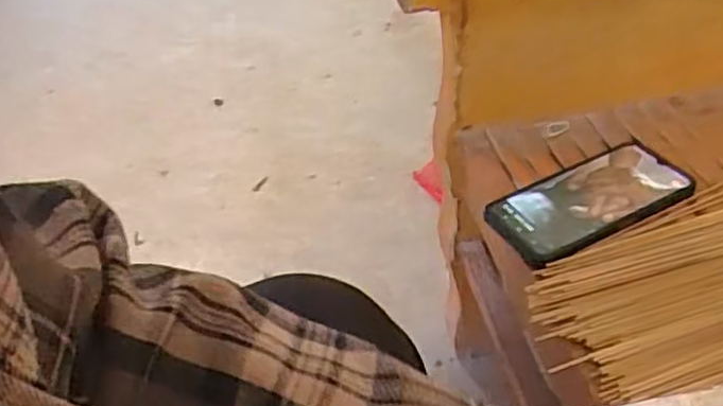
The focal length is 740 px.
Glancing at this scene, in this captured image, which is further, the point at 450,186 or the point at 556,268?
the point at 450,186

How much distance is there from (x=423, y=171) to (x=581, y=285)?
69.6cm

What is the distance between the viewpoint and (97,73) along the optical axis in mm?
1725

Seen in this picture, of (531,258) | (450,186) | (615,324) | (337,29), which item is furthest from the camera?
(337,29)

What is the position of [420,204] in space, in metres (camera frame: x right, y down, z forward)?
(0.098, 0.002, 1.220)

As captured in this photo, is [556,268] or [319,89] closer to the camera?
[556,268]

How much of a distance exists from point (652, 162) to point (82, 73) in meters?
1.45

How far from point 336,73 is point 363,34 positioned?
8.19 inches

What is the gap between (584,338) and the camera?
0.51 m

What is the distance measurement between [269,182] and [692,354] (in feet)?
2.84

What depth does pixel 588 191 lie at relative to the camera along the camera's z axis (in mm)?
609

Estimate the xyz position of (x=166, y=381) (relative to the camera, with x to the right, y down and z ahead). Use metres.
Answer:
(-0.072, 0.066, 0.275)

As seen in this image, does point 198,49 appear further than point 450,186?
Yes

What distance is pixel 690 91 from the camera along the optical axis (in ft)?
2.38

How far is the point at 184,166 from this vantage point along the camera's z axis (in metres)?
1.33

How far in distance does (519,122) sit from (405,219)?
1.649 ft

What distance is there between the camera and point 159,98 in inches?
61.85

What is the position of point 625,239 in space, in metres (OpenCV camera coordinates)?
(0.204, 0.028, 0.573)

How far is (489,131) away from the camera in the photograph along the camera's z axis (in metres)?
0.72

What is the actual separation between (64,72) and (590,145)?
1.36 m

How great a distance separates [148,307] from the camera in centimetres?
27.6

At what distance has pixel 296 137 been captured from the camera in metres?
1.37

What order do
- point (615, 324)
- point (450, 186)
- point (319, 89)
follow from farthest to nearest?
1. point (319, 89)
2. point (450, 186)
3. point (615, 324)
